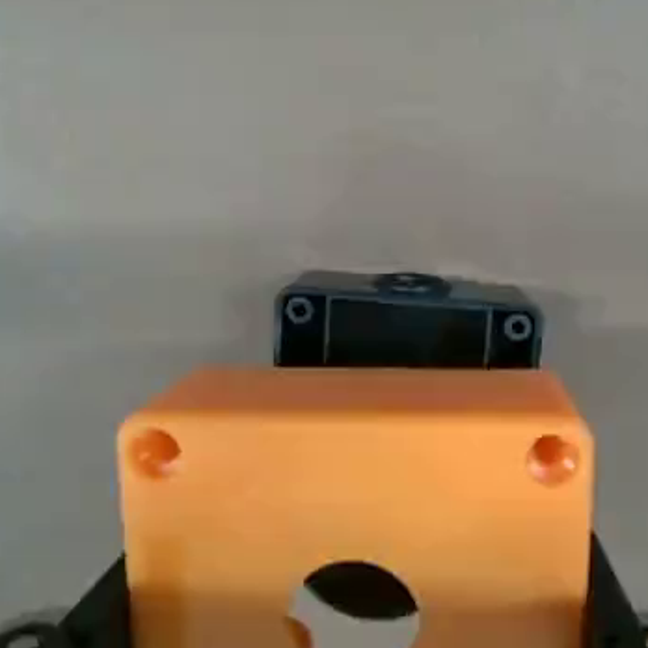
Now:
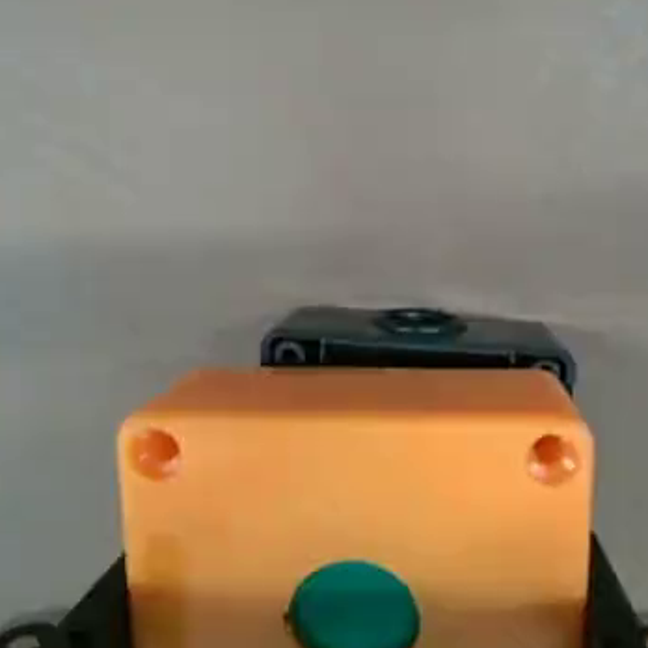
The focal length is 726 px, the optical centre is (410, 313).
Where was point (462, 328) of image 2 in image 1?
[448, 289]
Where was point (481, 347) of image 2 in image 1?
[462, 303]
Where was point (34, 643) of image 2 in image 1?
on the gripper
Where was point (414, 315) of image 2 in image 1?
[407, 278]
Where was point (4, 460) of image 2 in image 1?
[41, 406]
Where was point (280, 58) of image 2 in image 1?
[290, 50]
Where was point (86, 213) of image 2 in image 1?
[117, 185]
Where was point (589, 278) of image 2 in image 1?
[561, 247]
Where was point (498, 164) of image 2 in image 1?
[482, 146]
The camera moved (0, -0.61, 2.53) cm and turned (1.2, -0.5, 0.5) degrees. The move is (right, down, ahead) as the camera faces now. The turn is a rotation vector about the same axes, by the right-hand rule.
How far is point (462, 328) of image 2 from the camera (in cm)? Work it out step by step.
In image 1: (448, 289)
Lens distortion: small
Corrected for the turn = (448, 289) rotated by (-1.2, 0.5, -0.5) degrees = (454, 304)
Parallax in y = 304 - 328 = -24 px
Pixels from centre = 304 - 313 = -9 px
Depth = (focal length * move down - pixels from centre * move ahead) / parallax = (726 * (-0.61) - (-9) * 2.53) / (-24) = (-442.86 - (-22.77)) / (-24) = -420.09 / (-24) = 17.5 cm
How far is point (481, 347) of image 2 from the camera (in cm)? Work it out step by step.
In image 1: (462, 303)
Lens distortion: small
Corrected for the turn = (462, 303) rotated by (-1.2, 0.5, -0.5) degrees = (468, 318)
Parallax in y = 318 - 347 = -29 px
Pixels from centre = 318 - 313 = 5 px
Depth = (focal length * move down - pixels from centre * move ahead) / parallax = (726 * (-0.61) - 5 * 2.53) / (-29) = (-442.86 - 12.65) / (-29) = -455.51 / (-29) = 15.7 cm
